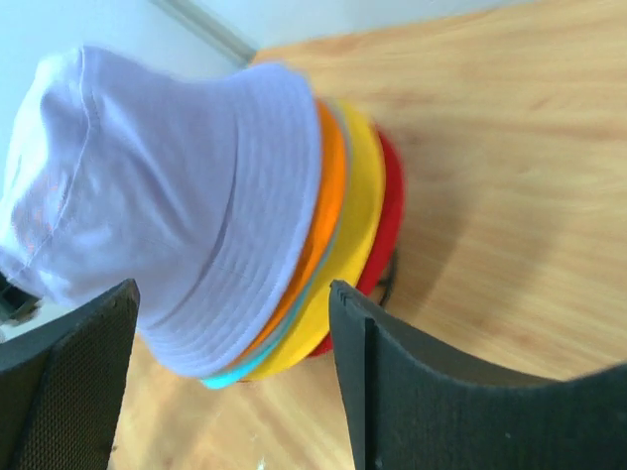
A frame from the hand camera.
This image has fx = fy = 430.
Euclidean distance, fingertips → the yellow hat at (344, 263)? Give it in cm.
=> ~12.0 cm
